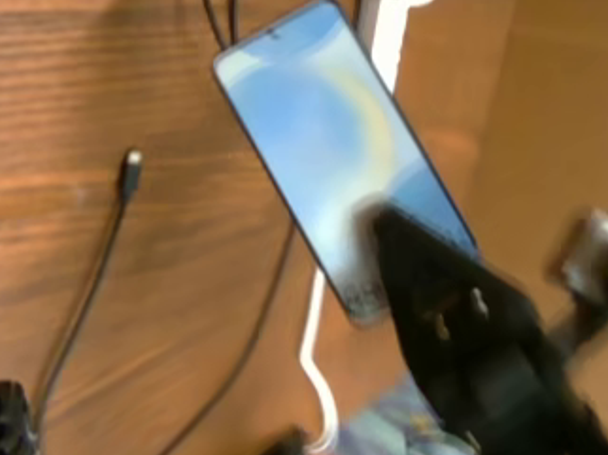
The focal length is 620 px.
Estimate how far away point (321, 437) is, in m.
0.819
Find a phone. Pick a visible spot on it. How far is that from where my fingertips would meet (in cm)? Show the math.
Where the fingertips would meet: at (314, 414), depth ≈ 9.5 cm
Phone: at (346, 161), depth ≈ 31.3 cm
Forward = object depth - fingertip depth = 31.3 - 9.5 = 21.8 cm
Right of the fingertips ≈ 1.4 cm
Down from the fingertips ≈ -5.2 cm
Total distance = √(forward² + right² + down²) = √(21.8² + 1.4² + (-5.2)²) = 22.5 cm
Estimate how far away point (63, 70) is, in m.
0.360
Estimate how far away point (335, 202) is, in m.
0.313
